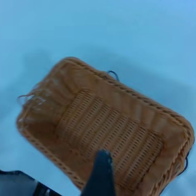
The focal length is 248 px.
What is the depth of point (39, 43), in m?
0.754
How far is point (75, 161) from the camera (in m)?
0.512
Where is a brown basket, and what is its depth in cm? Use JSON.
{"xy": [108, 127], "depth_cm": 56.1}
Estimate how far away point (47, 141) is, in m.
0.526
